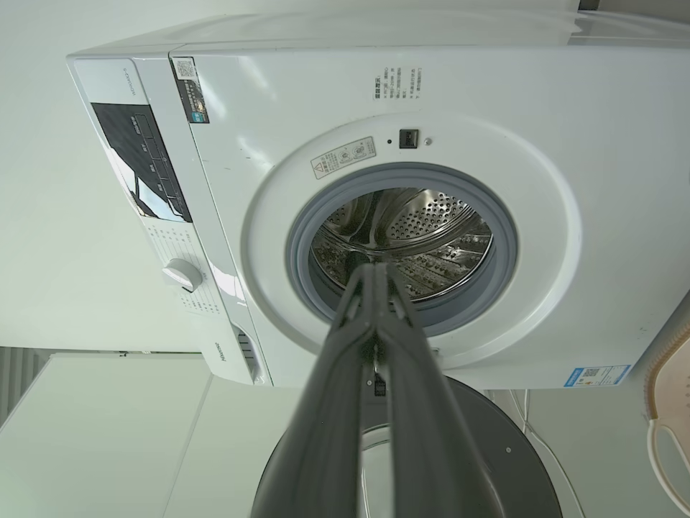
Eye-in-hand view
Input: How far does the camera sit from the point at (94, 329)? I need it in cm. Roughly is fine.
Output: About 166cm.
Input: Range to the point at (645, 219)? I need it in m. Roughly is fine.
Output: About 0.43m.
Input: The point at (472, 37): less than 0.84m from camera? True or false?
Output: True.
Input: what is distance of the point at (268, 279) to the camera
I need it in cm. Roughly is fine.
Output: About 56cm.
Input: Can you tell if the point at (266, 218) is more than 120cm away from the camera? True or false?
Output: False.
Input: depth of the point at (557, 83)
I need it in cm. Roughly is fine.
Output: About 34cm.
